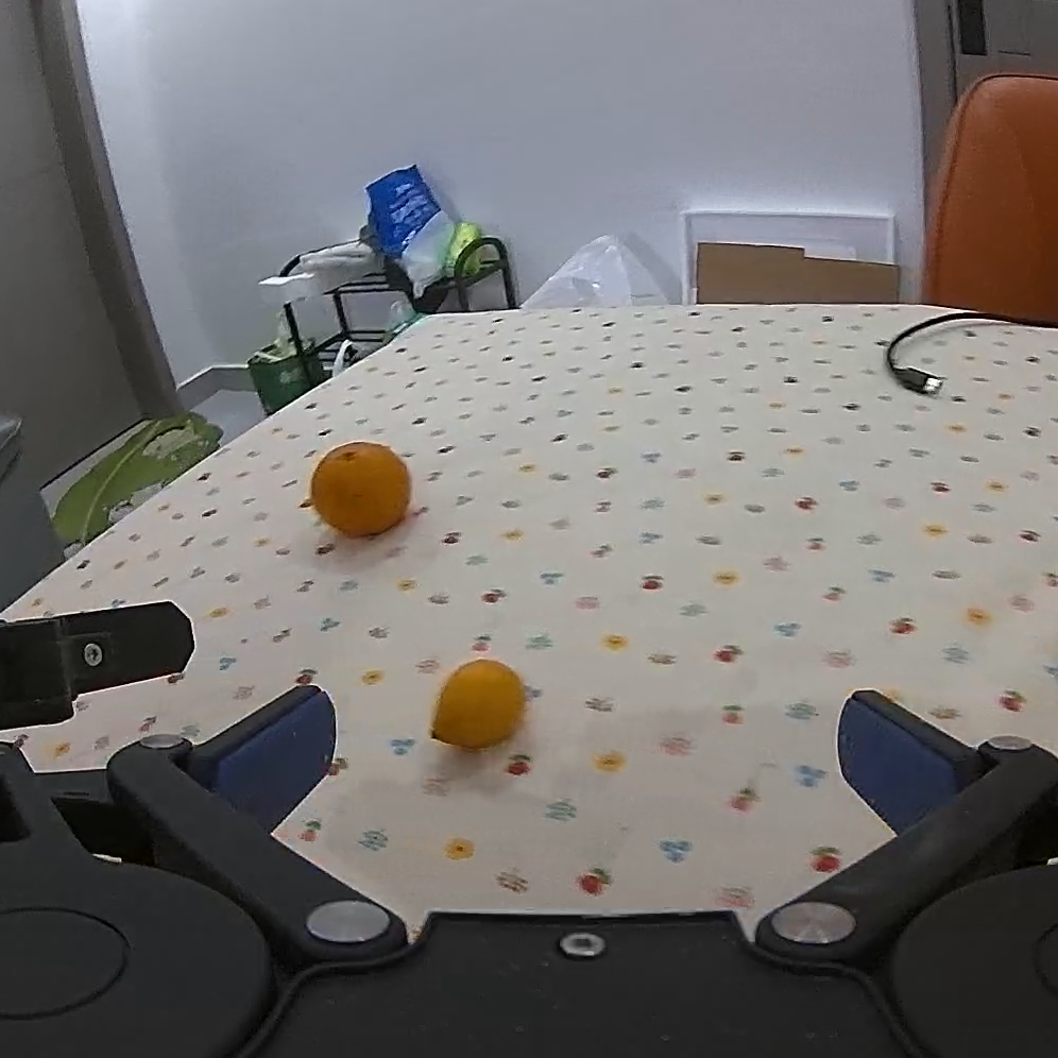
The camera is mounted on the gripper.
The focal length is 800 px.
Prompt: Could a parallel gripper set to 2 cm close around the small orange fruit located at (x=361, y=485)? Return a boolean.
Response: False

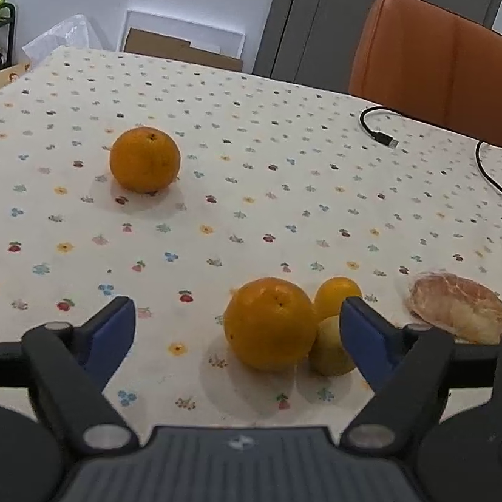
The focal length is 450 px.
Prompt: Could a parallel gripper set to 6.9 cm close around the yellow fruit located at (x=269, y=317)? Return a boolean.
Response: True

